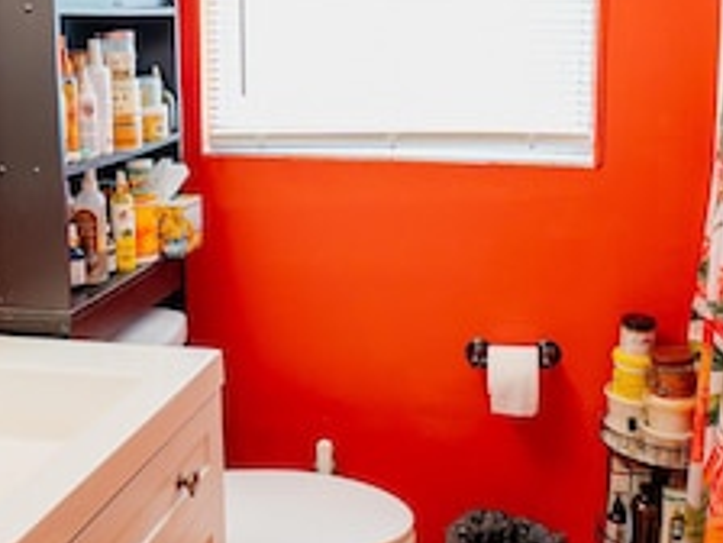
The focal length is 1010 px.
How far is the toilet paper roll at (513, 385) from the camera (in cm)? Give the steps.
Opposite edges: (513, 344), (513, 418)
Actual size: about 16.9 cm
Size in the image = 418 - 344 = 74 px
Distance from the camera = focal length * actual size / size in the image = 1010 * 16.9 / 74 = 230.7 cm
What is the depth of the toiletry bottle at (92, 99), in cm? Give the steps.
Opposite edges: (89, 52), (95, 157)
Actual size: about 20.8 cm
Size in the image = sqrt((95 - 89)^2 + (157 - 52)^2) = 105 px
Distance from the camera = focal length * actual size / size in the image = 1010 * 20.8 / 105 = 200.1 cm
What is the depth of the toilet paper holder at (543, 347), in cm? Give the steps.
Opposite edges: (464, 353), (562, 355)
Actual size: about 23.3 cm
Size in the image = sqrt((562 - 464)^2 + (355 - 353)^2) = 98 px
Distance from the camera = focal length * actual size / size in the image = 1010 * 23.3 / 98 = 240.1 cm
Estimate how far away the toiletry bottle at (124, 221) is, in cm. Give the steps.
Opposite edges: (121, 170), (124, 273)
Actual size: about 21.1 cm
Size in the image = sqrt((124 - 121)^2 + (273 - 170)^2) = 103 px
Distance from the camera = focal length * actual size / size in the image = 1010 * 21.1 / 103 = 206.9 cm
